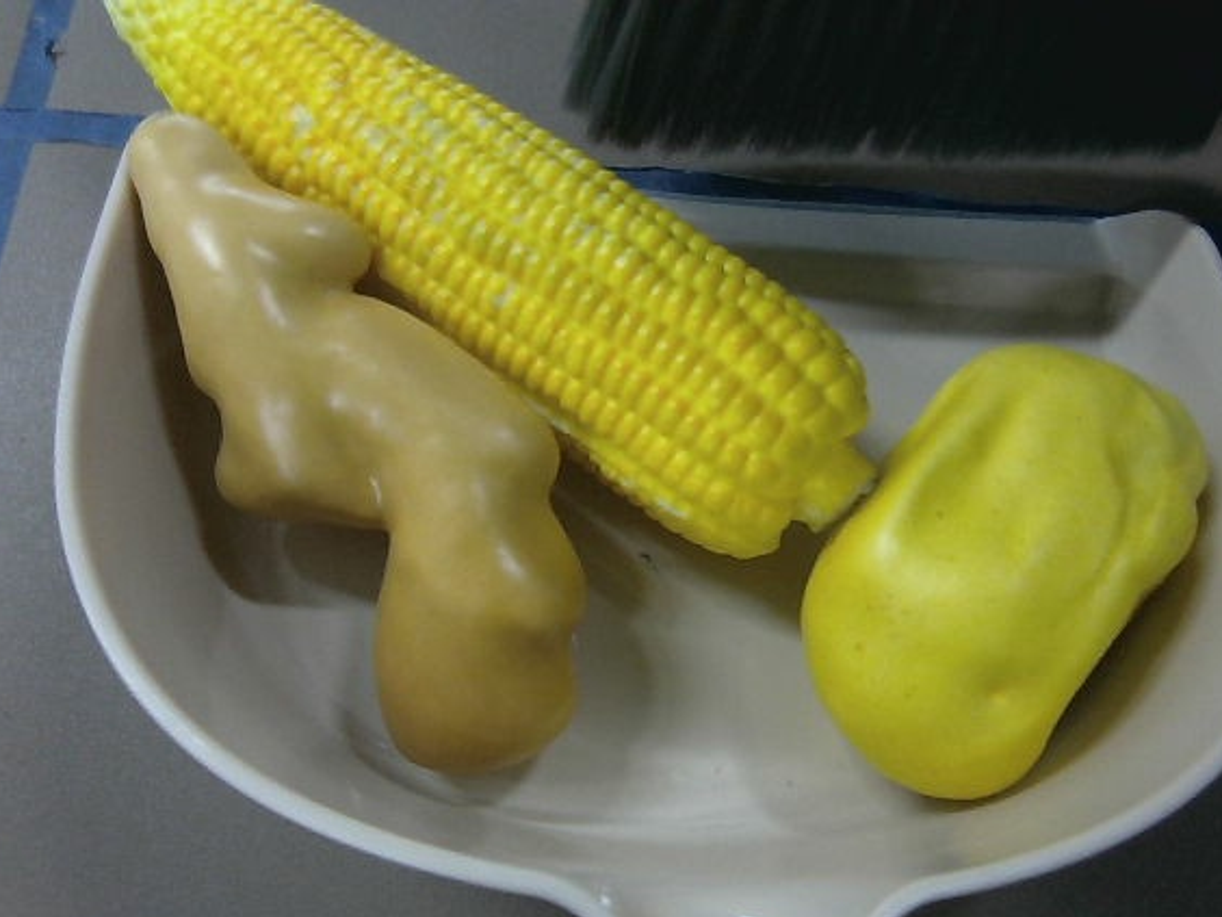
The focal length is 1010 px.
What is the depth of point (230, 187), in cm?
18.1
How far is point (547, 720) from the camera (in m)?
0.177
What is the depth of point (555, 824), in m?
0.191
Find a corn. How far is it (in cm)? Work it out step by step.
Pixel: (705, 391)
Opposite edges: (428, 319), (562, 143)
Span in pixels = √((562 - 428)² + (319 - 143)²) = 221 px
Real span ≈ 4.1 cm
Distance = focal length · real span / span in pixels = 1010 · 4.1 / 221 = 18.7 cm
